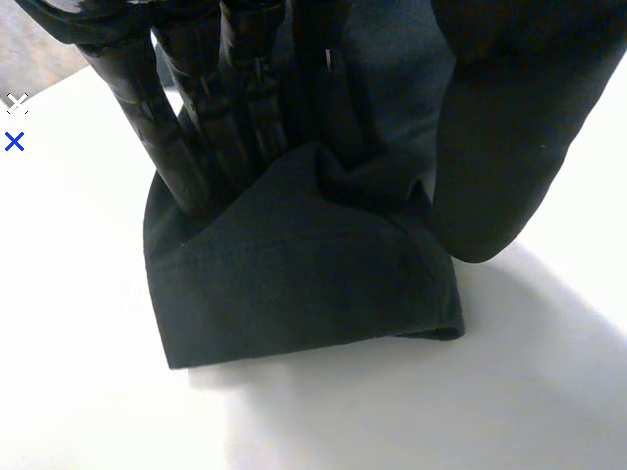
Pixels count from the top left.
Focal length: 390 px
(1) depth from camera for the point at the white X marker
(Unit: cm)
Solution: Measured from the camera, the point at the white X marker is 66.0 cm away.
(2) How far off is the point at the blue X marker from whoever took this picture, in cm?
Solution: The point at the blue X marker is at a depth of 57.2 cm.
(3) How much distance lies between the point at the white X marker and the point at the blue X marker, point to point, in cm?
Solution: The distance of the point at the white X marker from the point at the blue X marker is about 14.1 cm.
